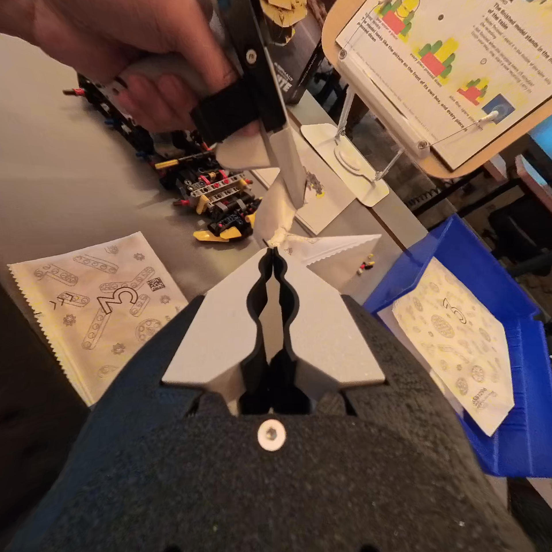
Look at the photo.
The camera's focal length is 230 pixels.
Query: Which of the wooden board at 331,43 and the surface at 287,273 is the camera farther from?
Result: The wooden board at 331,43 is deeper.
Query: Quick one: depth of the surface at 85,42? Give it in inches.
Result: It's about 5.4 inches away.
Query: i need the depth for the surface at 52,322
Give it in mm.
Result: Roughly 157 millimeters.
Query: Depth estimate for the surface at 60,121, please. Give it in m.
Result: 0.232 meters from the camera.
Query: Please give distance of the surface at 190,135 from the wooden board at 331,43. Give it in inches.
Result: roughly 12.3 inches
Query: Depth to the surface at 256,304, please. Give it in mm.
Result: Roughly 101 millimeters from the viewpoint.
